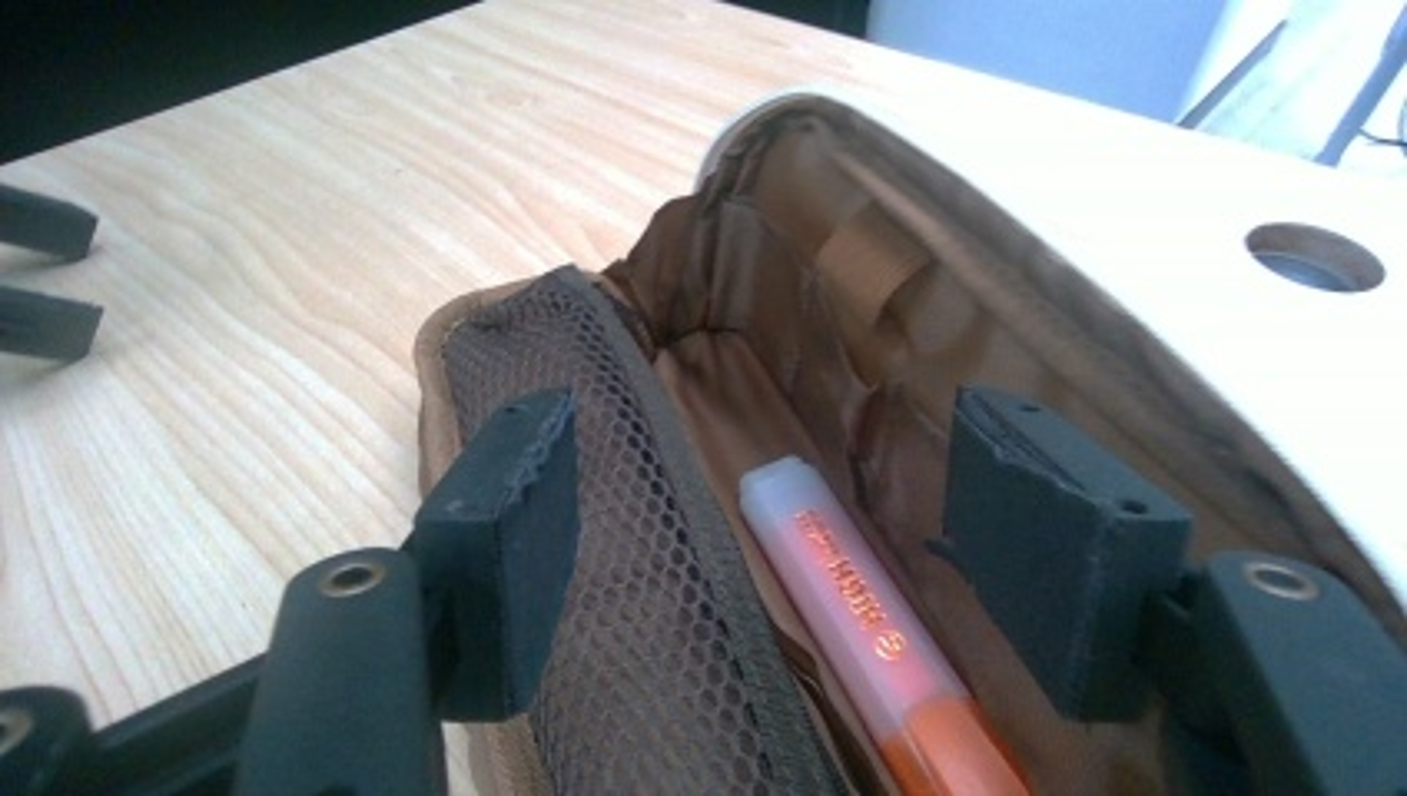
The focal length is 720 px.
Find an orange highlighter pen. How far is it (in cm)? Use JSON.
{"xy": [910, 698], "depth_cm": 16.3}
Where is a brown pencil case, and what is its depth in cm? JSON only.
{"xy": [834, 290], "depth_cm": 19.3}
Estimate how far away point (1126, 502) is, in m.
0.071
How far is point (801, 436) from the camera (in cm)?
22.4
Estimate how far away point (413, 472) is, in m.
0.235
